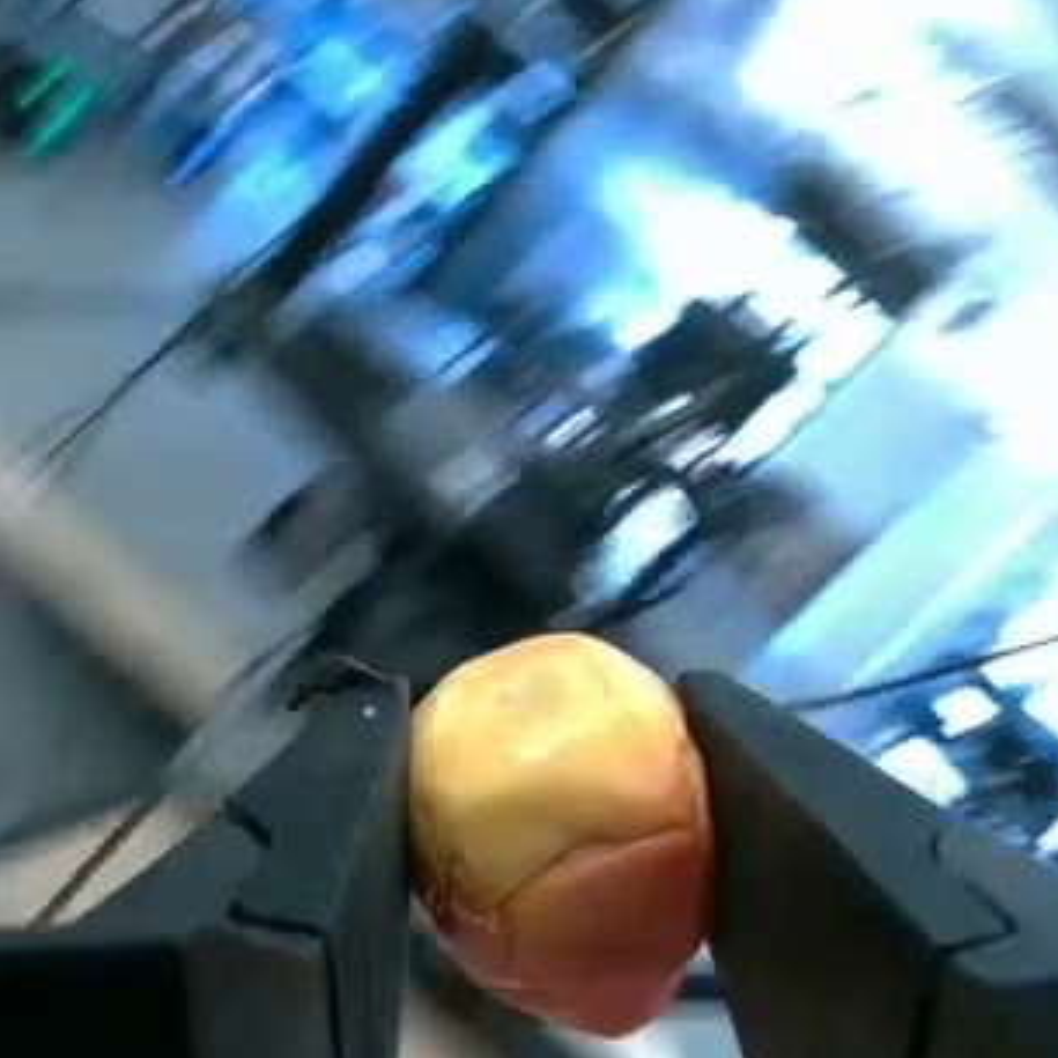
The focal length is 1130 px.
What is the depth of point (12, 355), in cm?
317.1
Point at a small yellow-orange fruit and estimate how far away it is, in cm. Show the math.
Pixel: (549, 823)
Edge pixels: (563, 636), (563, 1025)
Apparent size = 1025 - 636 = 389 px
Real size ≈ 3.2 cm
Distance from the camera = focal length * real size / apparent size = 1130 * 3.2 / 389 = 9.3 cm
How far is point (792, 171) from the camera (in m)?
3.923
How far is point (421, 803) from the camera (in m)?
0.089
